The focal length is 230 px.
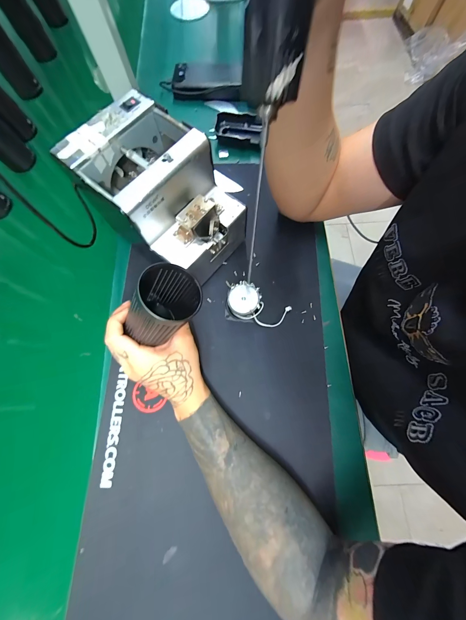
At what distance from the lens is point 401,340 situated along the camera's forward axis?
25.0cm

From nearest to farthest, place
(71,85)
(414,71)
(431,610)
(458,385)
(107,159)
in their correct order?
1. (431,610)
2. (458,385)
3. (107,159)
4. (71,85)
5. (414,71)

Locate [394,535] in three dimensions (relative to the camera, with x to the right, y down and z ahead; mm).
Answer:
(485, 676, 694)

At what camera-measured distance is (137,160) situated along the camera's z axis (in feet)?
0.88

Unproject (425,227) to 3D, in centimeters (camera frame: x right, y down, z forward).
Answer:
(17.9, -7.7, 21.6)

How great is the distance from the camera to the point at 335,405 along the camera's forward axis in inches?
12.25

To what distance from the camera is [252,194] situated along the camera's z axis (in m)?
0.41

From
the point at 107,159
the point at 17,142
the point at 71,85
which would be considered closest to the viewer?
the point at 107,159

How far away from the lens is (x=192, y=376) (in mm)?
270

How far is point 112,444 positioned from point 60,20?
1.06 meters

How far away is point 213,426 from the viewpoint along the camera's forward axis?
256 millimetres

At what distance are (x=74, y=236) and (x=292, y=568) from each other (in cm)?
68.6

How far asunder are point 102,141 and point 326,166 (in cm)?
25.0

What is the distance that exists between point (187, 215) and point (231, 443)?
0.867 feet

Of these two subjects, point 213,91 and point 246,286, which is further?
point 213,91

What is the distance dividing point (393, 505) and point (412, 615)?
919 millimetres

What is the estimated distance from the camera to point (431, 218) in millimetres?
210

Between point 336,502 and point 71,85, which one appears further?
point 71,85

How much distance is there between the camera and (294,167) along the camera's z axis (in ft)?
0.82

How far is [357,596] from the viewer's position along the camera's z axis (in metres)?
0.17

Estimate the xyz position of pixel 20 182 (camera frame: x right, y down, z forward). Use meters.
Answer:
(-0.428, -0.258, 0.467)

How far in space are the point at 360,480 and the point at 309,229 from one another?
35.9cm

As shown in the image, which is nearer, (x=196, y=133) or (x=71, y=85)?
(x=196, y=133)
